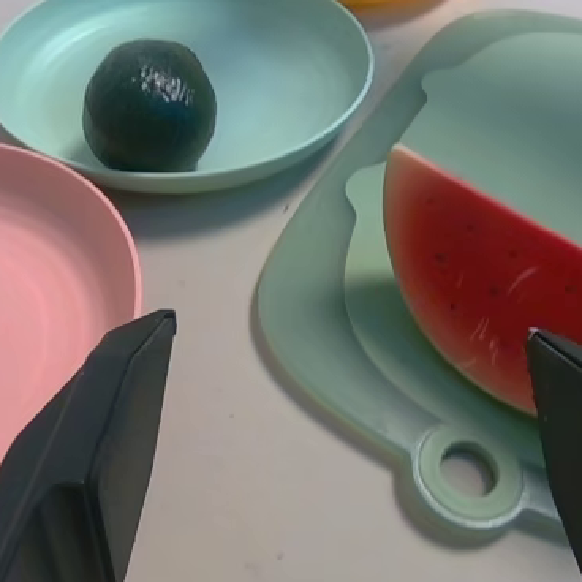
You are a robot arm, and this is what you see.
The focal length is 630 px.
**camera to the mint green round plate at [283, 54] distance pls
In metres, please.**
0.353 metres

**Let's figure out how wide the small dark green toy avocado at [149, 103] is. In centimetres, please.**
5.6 centimetres

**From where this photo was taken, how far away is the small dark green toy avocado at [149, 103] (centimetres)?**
25.8 centimetres

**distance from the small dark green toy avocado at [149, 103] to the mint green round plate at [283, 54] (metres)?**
0.123 metres

